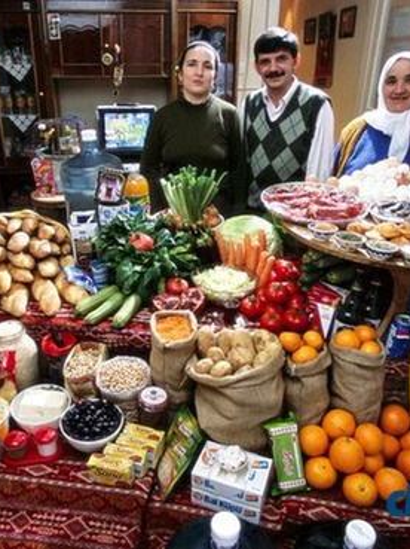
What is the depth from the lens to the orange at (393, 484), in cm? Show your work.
Opposite edges: (377, 493), (407, 479)
Physical size parallel to the image plane ≈ 9.8 cm
Size in the image = √((407 - 377)² + (493 - 479)²) = 33 px
Focal length ≈ 450 px
Distance = focal length × physical size / size in the image = 450 × 9.8 / 33 = 133.6 cm
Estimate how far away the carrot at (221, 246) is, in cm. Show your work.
Opposite edges: (217, 230), (222, 263)
Physical size parallel to the image plane ≈ 14.6 cm
Size in the image = √((222 - 217)² + (263 - 230)²) = 33 px
Distance = focal length × physical size / size in the image = 450 × 14.6 / 33 = 199.1 cm
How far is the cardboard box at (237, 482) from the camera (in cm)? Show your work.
Opposite edges: (192, 467), (270, 483)
Physical size parallel to the image plane ≈ 23.4 cm
Size in the image = √((270 - 192)² + (483 - 467)²) = 80 px
Distance = focal length × physical size / size in the image = 450 × 23.4 / 80 = 131.6 cm
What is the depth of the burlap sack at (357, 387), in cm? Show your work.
Opposite edges: (358, 349), (358, 422)
Physical size parallel to the image plane ≈ 23.7 cm
Size in the image = 422 - 349 = 73 px
Distance = focal length × physical size / size in the image = 450 × 23.7 / 73 = 146.1 cm
